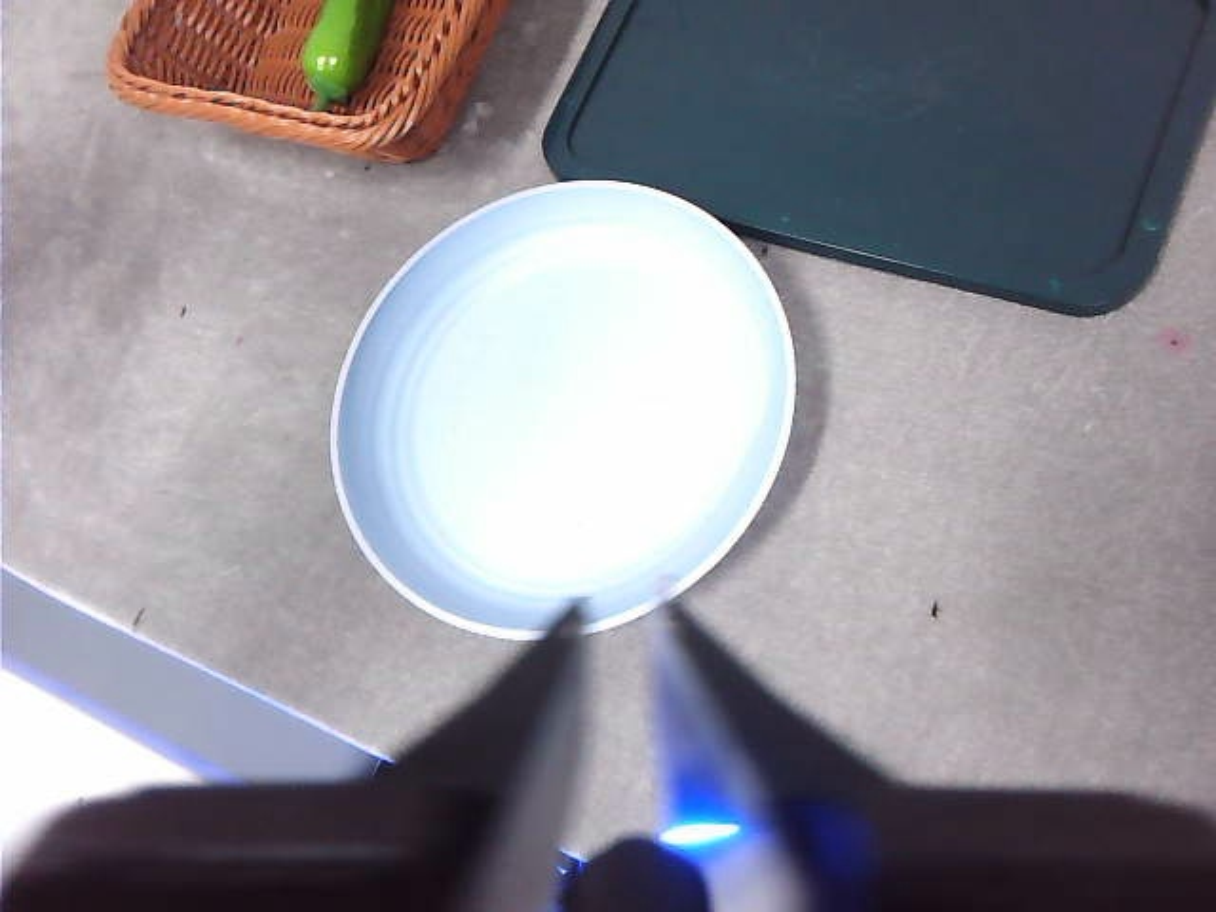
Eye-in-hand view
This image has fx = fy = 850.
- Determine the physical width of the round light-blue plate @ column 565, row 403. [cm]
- I'd say 20.0 cm.
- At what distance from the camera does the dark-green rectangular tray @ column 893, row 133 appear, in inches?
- 14.6 in or so.
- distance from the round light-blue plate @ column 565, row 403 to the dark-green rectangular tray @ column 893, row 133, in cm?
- Looks like 18.3 cm.
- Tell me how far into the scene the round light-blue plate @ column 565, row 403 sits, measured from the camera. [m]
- Maybe 0.377 m.
